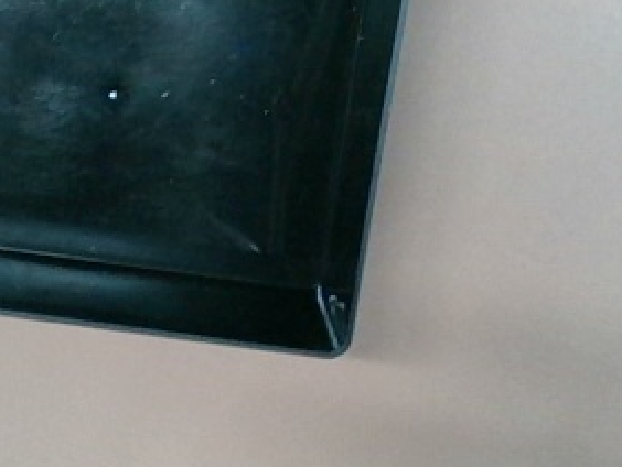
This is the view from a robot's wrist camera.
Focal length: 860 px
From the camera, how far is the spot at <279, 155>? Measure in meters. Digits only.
0.56
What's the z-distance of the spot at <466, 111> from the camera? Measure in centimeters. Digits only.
56
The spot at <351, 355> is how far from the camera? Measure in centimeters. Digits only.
59
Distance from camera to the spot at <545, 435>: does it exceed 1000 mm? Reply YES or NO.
NO.
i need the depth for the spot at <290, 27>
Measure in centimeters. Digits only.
54
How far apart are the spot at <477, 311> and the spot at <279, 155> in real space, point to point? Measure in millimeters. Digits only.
170
